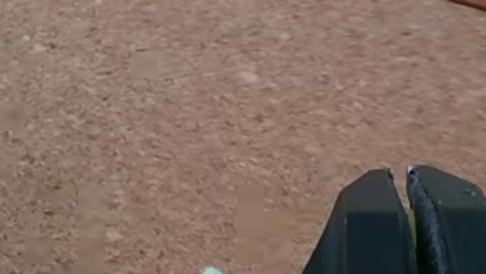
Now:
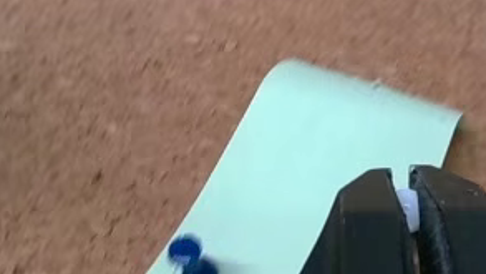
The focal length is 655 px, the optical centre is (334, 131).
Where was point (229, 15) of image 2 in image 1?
[163, 207]
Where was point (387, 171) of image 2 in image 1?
on the gripper
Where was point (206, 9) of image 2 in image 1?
[140, 193]
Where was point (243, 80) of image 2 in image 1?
out of view
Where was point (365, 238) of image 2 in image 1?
on the gripper
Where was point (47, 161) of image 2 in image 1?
out of view
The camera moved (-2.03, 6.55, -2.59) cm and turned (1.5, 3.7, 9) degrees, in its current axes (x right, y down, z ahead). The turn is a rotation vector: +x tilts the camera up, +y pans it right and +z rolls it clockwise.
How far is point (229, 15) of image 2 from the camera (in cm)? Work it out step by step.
Match in image 1: (163, 207)
Lens distortion: small
Corrected for the turn = (163, 207) rotated by (-1.5, -3.7, -9) degrees = (132, 256)
Parallax in y = 256 - 15 = 241 px
Pixels from centre = 256 - 131 = 125 px
Depth = (focal length * move down - pixels from centre * move ahead) / parallax = (655 * 6.55 - 125 * (-2.59)) / 241 = (4290.25 - (-323.75)) / 241 = 4614 / 241 = 19.1 cm
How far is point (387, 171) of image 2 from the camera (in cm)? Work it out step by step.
Match in image 1: it moves with the camera, so can't triangulate
Depth ~ 9.7 cm
